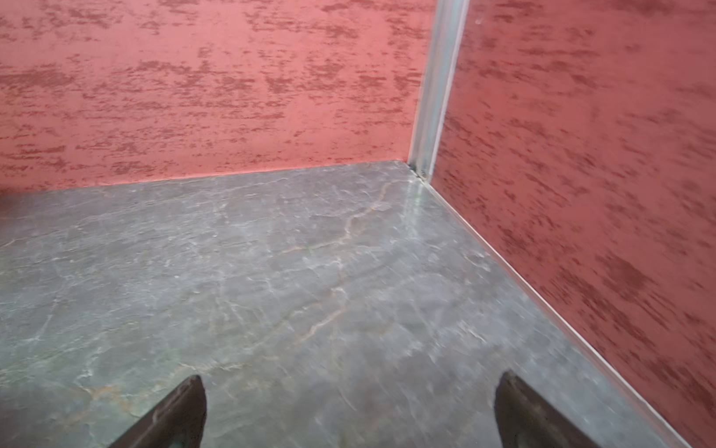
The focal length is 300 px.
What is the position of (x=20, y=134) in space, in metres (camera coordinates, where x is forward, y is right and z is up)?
(0.354, -0.426, 0.105)

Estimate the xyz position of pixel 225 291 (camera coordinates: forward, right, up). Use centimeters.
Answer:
(26.7, -12.2, -5.8)

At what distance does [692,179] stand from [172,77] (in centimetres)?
52.7

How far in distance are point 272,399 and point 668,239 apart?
0.32 m

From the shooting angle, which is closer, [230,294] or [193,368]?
[193,368]

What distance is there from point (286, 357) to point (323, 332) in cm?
3.4

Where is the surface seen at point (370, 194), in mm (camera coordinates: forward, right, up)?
(419, 16, 39)

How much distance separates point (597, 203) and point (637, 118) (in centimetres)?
7.4

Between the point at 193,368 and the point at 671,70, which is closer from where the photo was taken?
the point at 193,368

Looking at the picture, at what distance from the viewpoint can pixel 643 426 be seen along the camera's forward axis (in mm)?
207

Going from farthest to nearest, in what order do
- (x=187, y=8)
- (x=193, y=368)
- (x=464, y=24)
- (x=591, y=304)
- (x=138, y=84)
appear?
(x=464, y=24) → (x=138, y=84) → (x=187, y=8) → (x=591, y=304) → (x=193, y=368)

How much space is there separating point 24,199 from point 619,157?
64.9cm

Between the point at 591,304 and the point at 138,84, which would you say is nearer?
the point at 591,304

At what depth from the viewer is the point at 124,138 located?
0.39 metres

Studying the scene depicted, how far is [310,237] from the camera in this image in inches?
13.24

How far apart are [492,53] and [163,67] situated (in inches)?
16.50

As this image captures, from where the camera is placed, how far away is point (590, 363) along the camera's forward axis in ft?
0.79

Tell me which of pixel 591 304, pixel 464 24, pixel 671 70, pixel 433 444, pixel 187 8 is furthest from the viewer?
pixel 464 24

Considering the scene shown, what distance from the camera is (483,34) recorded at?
0.40m

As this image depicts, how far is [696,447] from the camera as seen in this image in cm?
24.2

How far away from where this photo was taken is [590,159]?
291 millimetres

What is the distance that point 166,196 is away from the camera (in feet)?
1.25

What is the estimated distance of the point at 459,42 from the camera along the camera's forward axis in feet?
1.45
